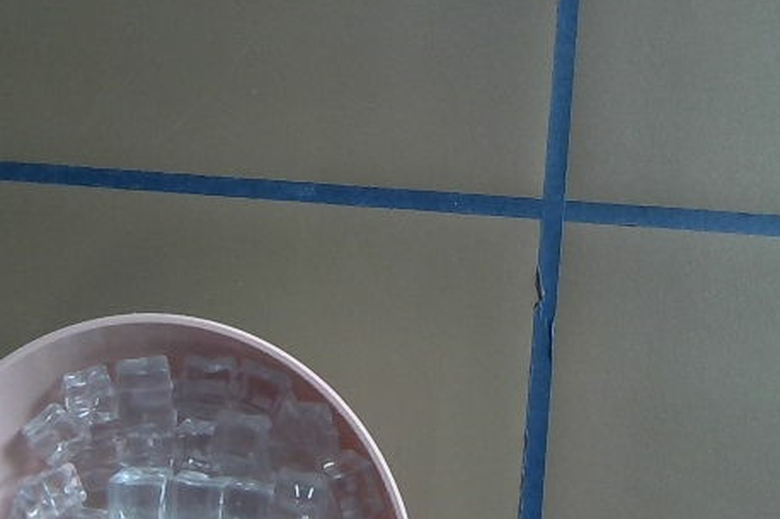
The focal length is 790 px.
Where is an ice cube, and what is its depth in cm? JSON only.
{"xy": [57, 434], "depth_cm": 33.9}
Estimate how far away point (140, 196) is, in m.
0.401
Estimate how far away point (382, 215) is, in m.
0.388
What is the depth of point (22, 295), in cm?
40.2
